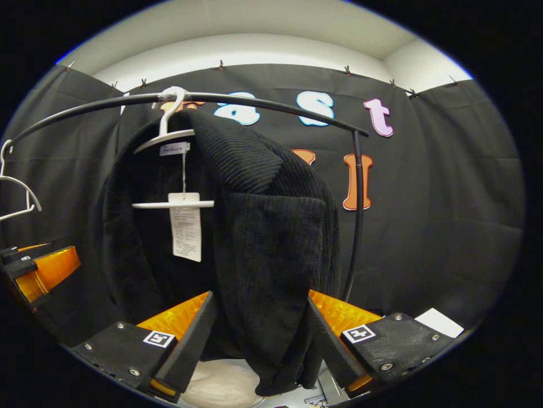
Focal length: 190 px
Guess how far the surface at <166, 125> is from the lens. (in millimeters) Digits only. 190
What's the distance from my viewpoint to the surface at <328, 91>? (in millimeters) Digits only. 844
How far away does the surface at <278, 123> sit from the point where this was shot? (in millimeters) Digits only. 857
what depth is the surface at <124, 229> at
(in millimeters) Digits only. 183
